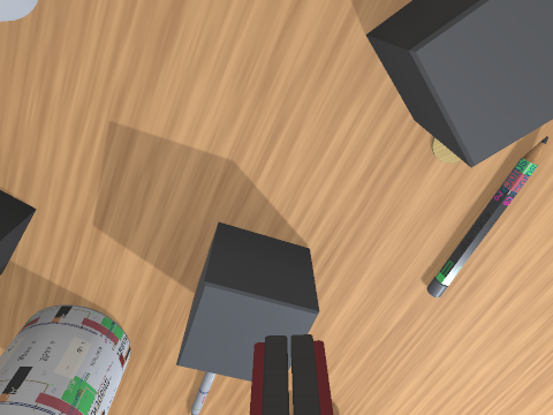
| nearer item, the spot at pixel (347, 263) vs the block at pixel (247, 301) | the block at pixel (247, 301) |
| distance camera to the pencil at pixel (486, 219) | 212mm |
| the pen at pixel (203, 393) camera distance | 275mm |
| lens-to-spot at pixel (289, 348) distance | 190mm |
| more distant of the spot at pixel (425, 25) / the spot at pixel (277, 44) | the spot at pixel (277, 44) |
